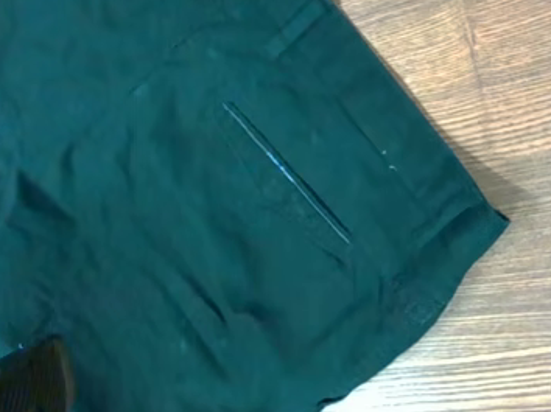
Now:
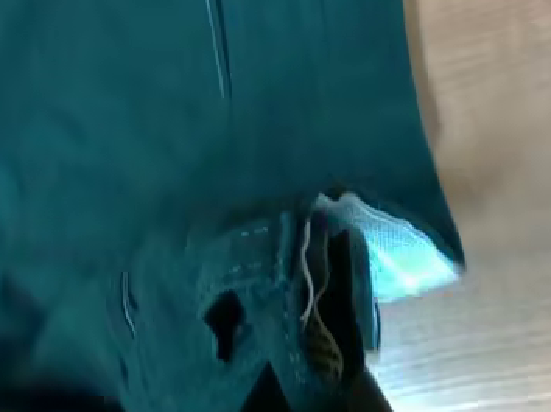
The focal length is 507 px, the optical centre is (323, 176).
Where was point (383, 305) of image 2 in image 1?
hidden
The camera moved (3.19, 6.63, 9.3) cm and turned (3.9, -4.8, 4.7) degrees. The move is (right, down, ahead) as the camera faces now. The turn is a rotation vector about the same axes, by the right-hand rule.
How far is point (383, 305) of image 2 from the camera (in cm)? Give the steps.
In image 1: hidden, so can't triangulate
Depth: about 24.5 cm
